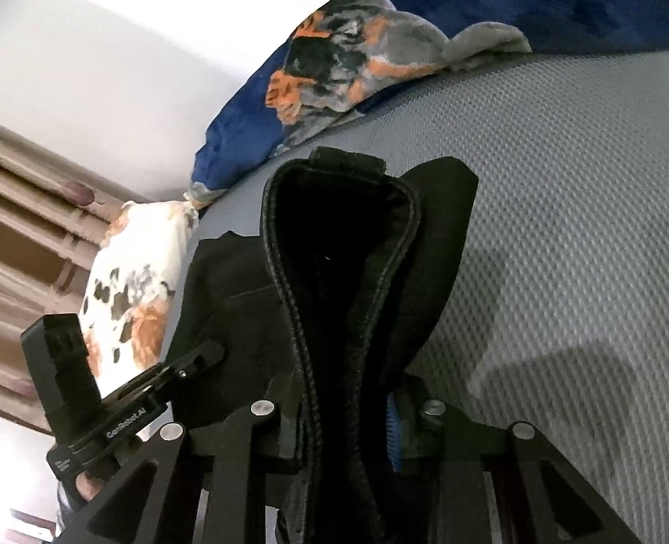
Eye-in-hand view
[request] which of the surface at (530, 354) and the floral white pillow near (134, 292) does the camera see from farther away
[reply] floral white pillow near (134, 292)
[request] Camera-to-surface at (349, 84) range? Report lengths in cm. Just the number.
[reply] 26.5
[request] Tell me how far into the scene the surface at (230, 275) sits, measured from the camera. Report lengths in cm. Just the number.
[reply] 24.8
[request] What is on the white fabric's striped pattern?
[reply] It isn't striped; it's floral.
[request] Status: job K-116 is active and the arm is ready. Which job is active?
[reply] K-116
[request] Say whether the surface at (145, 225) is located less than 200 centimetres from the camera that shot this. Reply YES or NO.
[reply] YES.
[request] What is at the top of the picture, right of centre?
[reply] It is a blue fabric with a grey and orange pattern.
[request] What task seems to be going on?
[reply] The grippers seem to be handling a dark garment, perhaps to fold or straighten it.
